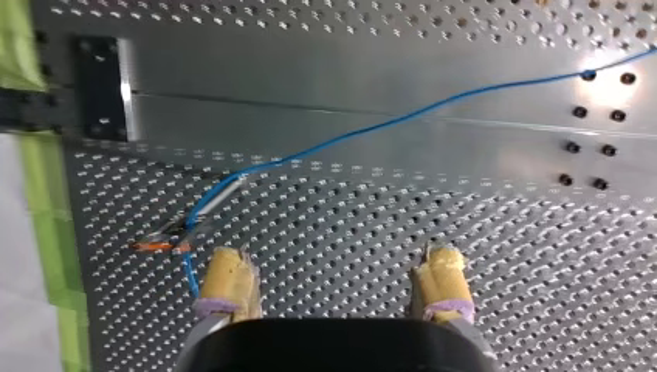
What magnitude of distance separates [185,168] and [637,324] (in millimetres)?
473

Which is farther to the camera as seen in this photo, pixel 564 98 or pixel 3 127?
pixel 3 127

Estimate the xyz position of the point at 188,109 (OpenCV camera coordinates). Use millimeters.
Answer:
(-138, -87, 454)

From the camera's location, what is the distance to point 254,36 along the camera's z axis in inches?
16.54

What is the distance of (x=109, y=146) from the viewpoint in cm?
48.1

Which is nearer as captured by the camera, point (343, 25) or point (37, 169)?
point (343, 25)

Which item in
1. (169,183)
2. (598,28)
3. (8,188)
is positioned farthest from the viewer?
(8,188)

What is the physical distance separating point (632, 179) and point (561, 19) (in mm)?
153

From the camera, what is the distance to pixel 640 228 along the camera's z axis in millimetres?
423

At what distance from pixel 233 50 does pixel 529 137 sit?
0.276m

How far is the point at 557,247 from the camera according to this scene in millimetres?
442

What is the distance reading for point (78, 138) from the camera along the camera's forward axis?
1.584 ft

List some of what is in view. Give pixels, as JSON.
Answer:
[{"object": "blue cable", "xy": [349, 135]}]

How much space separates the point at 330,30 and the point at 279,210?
0.180 meters

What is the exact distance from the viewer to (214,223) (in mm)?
493

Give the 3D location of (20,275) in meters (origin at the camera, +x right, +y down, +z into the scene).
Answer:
(-0.372, 0.091, 0.562)

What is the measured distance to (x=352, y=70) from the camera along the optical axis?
1.367 feet

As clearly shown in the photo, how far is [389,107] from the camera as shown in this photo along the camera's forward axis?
16.64 inches
